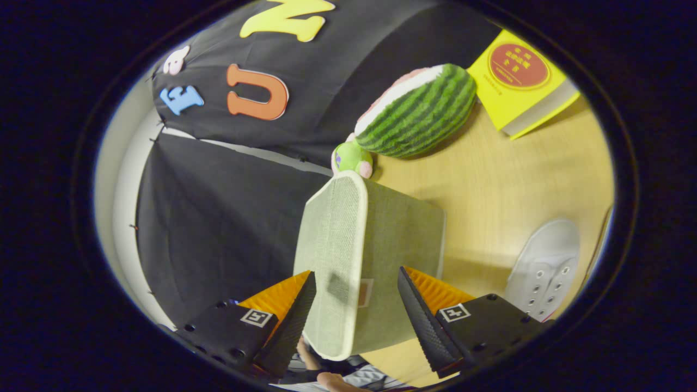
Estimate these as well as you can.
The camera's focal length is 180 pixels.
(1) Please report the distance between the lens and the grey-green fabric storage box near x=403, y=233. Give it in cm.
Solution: 17.8 cm
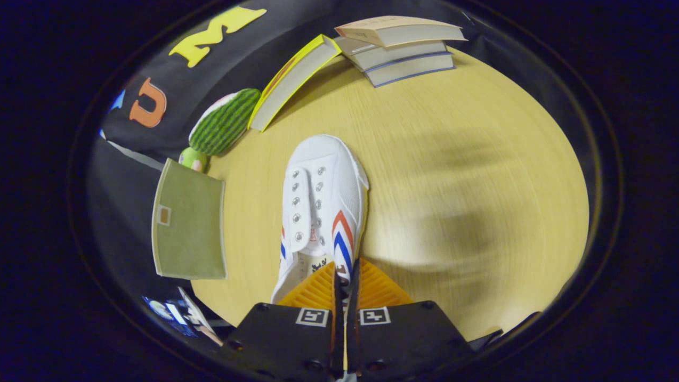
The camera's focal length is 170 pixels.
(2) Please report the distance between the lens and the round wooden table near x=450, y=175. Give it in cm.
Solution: 15.0 cm
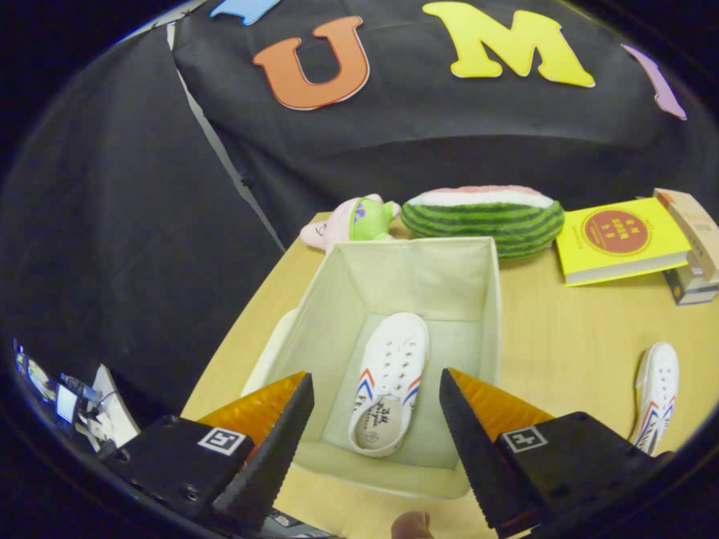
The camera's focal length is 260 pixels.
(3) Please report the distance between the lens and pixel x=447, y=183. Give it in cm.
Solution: 59.8 cm
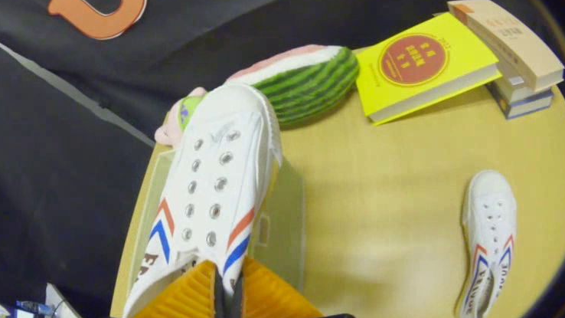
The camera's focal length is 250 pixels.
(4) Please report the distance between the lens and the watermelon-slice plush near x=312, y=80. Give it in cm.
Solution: 38.8 cm
